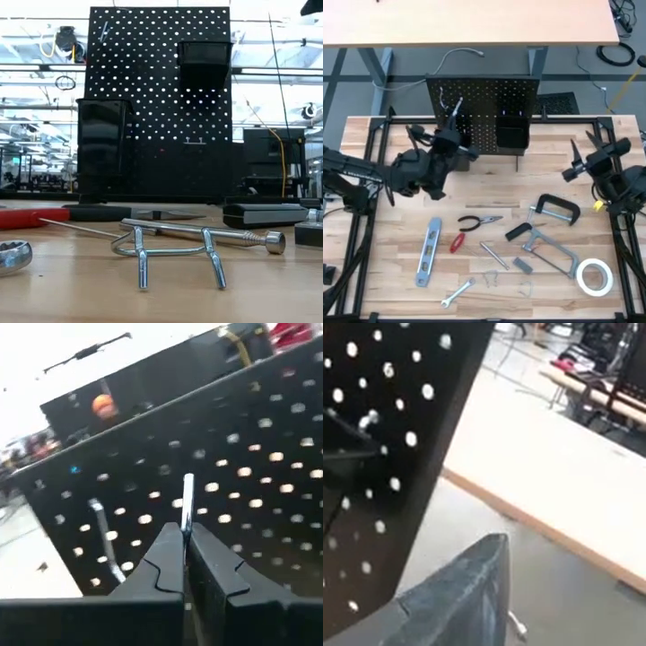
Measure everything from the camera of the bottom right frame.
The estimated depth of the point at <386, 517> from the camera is 0.27 meters.
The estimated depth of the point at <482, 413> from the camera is 1.41 meters.
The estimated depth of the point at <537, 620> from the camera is 2.00 meters.
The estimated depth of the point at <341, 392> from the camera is 0.27 meters.
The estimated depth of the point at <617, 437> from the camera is 2.32 meters.
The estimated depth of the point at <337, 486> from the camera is 0.24 meters.
